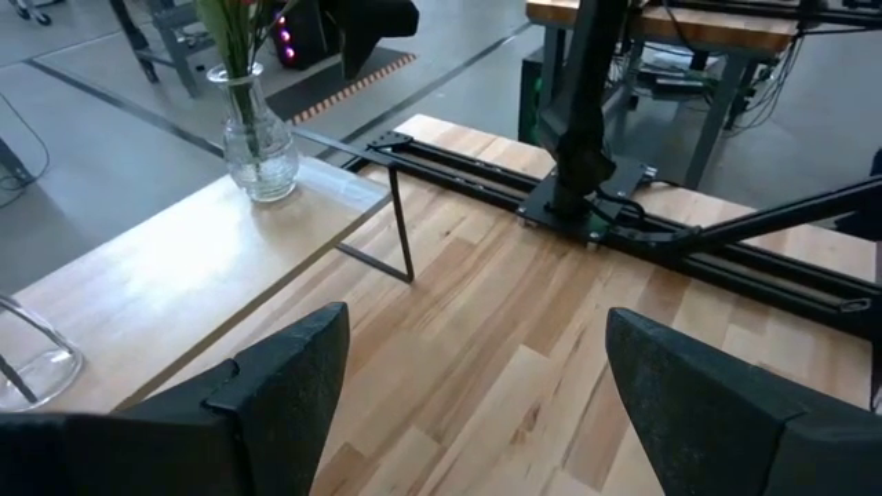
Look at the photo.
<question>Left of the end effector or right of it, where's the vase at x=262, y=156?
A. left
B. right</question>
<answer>A.</answer>
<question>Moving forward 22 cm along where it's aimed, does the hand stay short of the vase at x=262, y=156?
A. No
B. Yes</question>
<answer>B.</answer>
